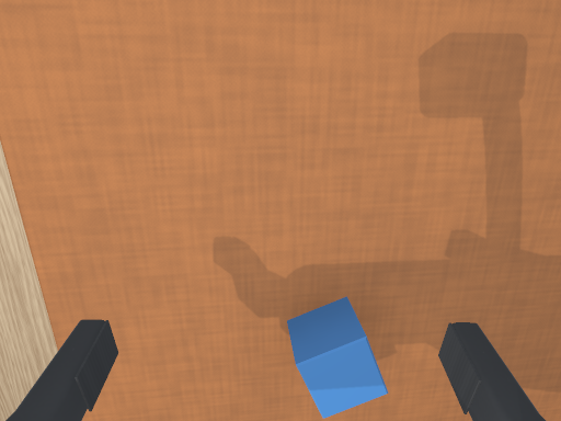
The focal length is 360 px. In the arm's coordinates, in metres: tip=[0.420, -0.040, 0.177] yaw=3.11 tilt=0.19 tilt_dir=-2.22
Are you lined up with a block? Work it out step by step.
Block: pixel (335, 357)
Going straight down, the gripper lands at: (262, 233)
Error right in the image ≈ 0.034 m
Error up in the image ≈ -0.053 m
Image right, in the arm's axes = (cos(yaw), sin(yaw)) = (cos(3.11), sin(3.11)) = (-1.000, 0.032)
Image up, in the arm's axes = (-sin(yaw), cos(yaw)) = (-0.032, -1.000)
Move = error right × image right + error up × image up = 0.034 × (-1.000, 0.032) + (-0.053) × (-0.032, -1.000) = (-0.032, 0.054) m
New position = tip + move = (0.420, -0.040) + (-0.032, 0.054) = (0.388, 0.014) m
Length of the move = √((-0.032)² + 0.054²) = 0.063 m
Lined up (within 0.02 m)? 0.063 ≥ 0.02, so no
